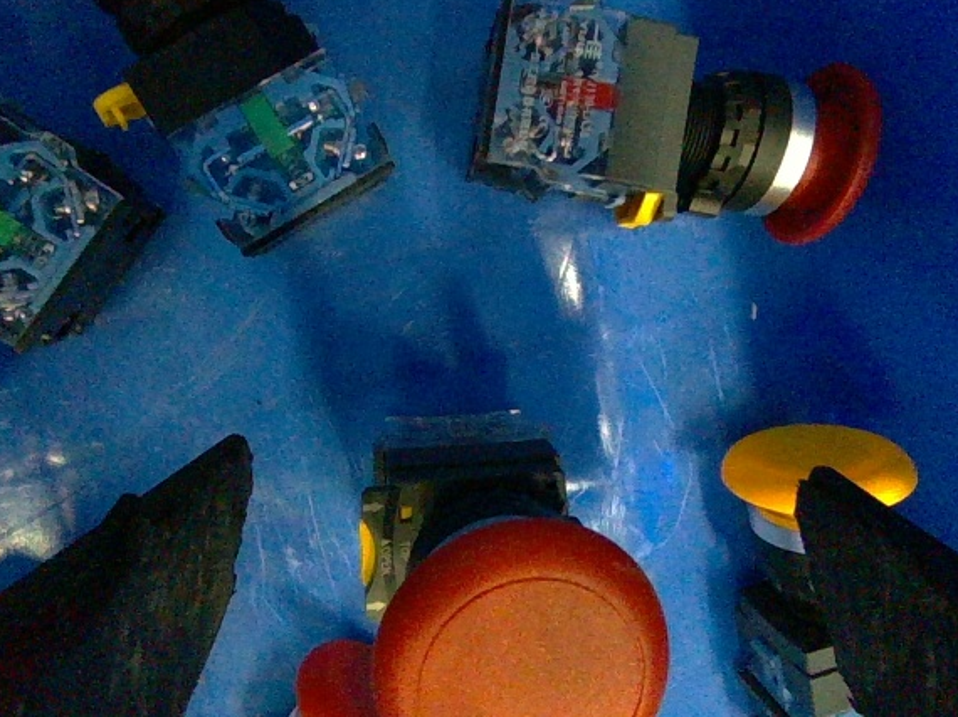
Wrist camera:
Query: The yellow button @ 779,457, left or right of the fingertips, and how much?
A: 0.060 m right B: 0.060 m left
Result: A
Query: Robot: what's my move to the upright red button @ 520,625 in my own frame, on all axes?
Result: 0.002 m left, 0.001 m down, 0.027 m back
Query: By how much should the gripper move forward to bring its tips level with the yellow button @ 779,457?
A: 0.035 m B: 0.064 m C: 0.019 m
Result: A
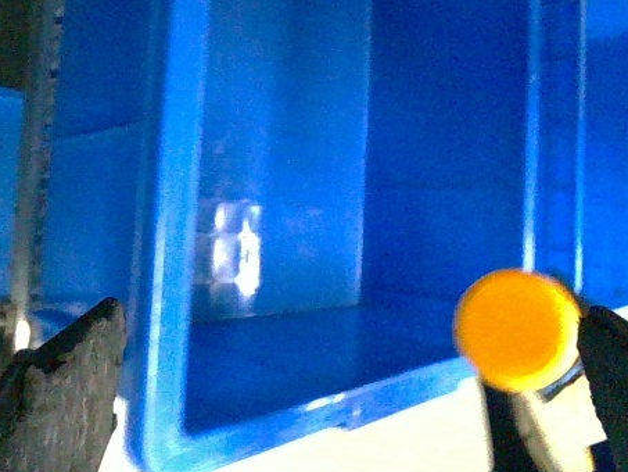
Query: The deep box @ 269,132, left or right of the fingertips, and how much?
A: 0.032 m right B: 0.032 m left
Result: B
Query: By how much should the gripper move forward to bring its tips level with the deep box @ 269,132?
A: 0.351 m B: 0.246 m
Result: A
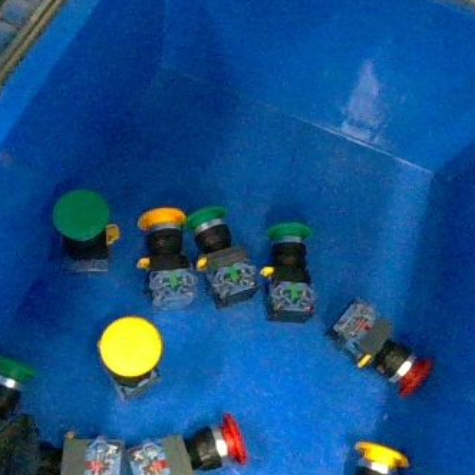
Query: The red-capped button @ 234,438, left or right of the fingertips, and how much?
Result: 0.001 m left
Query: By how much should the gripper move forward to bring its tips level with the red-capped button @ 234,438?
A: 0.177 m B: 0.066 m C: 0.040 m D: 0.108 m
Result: A
